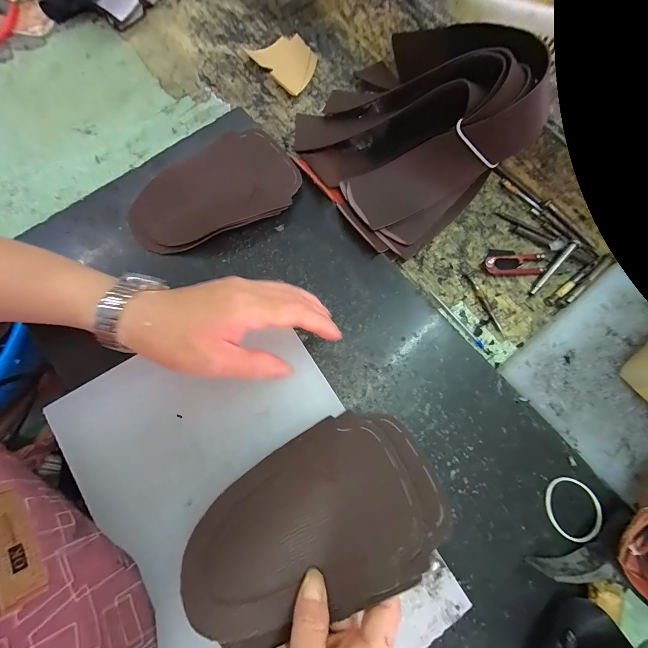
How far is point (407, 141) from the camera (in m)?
0.263
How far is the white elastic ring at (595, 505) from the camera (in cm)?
26.9
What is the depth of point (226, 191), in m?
0.309
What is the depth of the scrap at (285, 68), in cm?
40.9
